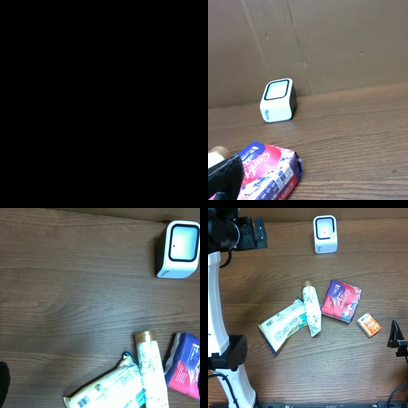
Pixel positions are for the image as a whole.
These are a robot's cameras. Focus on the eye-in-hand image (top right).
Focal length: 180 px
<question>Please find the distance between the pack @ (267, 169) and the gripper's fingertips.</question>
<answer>roughly 22cm</answer>
